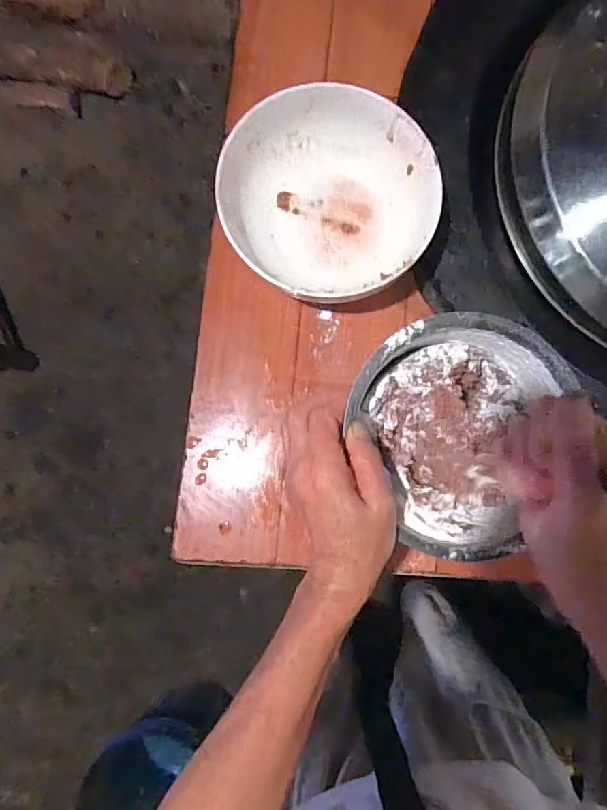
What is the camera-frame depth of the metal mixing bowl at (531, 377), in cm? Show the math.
Edge pixels: (493, 315), (404, 545)
True size parallel to the image plane ≈ 19.1 cm
Size in pixels = √((493 − 404)² + (545 − 315)²) = 247 px
Focal length ≈ 500 px
Depth = focal length × true size ÷ size in pixels = 500 × 19.1 ÷ 247 = 38.7 cm
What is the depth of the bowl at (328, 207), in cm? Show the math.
Edge pixels: (214, 192), (443, 192)
True size parallel to the image plane ≈ 20.8 cm
Size in pixels = 443 − 214 = 229 px
Depth = focal length × true size ÷ size in pixels = 500 × 20.8 ÷ 229 = 45.4 cm
